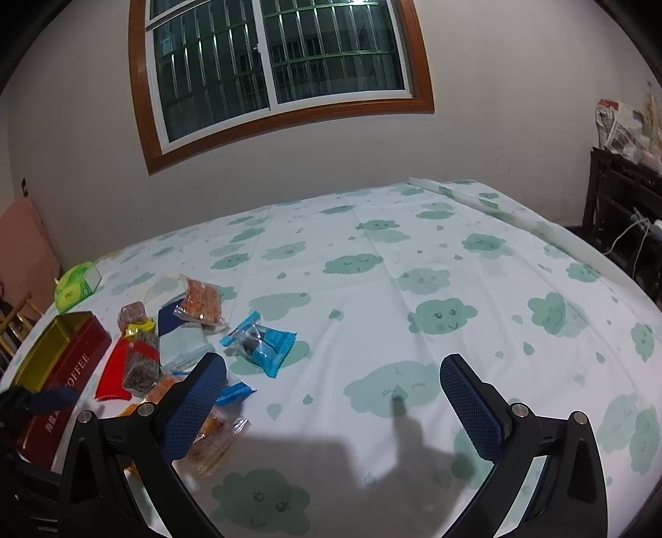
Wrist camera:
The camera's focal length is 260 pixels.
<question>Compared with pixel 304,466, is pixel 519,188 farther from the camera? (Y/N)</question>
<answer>Y</answer>
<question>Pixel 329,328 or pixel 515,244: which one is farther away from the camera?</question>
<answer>pixel 515,244</answer>
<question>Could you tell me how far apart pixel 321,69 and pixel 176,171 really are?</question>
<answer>95.4 centimeters</answer>
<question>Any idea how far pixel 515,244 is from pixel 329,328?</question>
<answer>28.4 centimeters</answer>
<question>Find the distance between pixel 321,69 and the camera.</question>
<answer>100.7 centimeters</answer>
